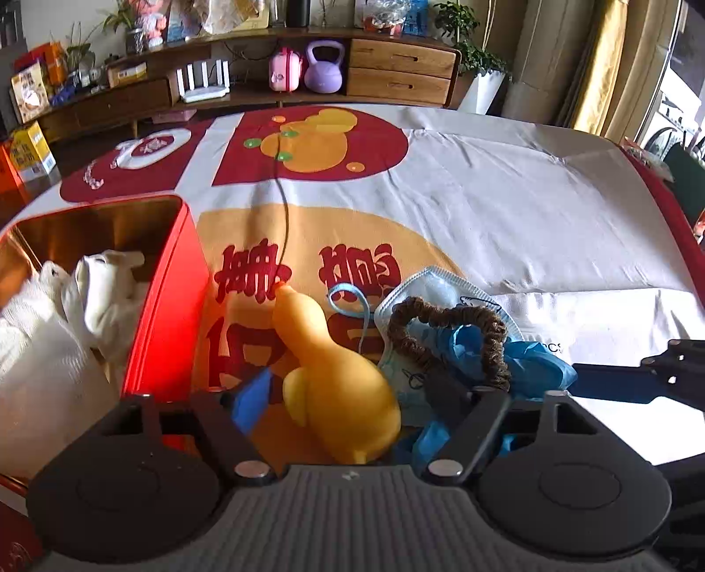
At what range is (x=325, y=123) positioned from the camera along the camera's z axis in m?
0.386

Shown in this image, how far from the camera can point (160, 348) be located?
0.433ft

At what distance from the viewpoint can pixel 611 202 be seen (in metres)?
0.354

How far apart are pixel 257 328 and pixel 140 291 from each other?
3.00 inches

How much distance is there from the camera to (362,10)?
118.2cm

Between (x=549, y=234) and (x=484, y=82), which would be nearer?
(x=549, y=234)

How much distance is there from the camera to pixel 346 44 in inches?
46.10

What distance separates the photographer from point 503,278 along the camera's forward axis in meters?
0.240

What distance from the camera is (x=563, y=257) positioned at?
266 millimetres

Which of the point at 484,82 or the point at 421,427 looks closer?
the point at 421,427

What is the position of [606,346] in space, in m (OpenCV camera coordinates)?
(0.206, 0.043, 0.202)

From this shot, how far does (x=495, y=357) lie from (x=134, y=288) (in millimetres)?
203

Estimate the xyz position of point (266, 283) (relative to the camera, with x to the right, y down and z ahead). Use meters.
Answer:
(-0.054, -0.006, 0.212)

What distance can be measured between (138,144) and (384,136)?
1.076 ft

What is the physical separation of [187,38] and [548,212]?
5.785ft

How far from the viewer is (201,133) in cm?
35.7

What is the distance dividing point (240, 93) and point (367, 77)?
0.614m

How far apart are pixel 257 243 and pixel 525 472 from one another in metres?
0.223

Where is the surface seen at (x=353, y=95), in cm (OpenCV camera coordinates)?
(2.1, -92.1, 133.8)

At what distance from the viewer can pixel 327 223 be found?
0.260 metres

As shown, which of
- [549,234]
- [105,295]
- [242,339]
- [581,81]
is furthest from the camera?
[581,81]

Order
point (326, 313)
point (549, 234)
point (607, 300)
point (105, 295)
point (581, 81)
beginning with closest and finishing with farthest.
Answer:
1. point (105, 295)
2. point (326, 313)
3. point (607, 300)
4. point (549, 234)
5. point (581, 81)

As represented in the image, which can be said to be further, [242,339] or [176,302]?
[242,339]
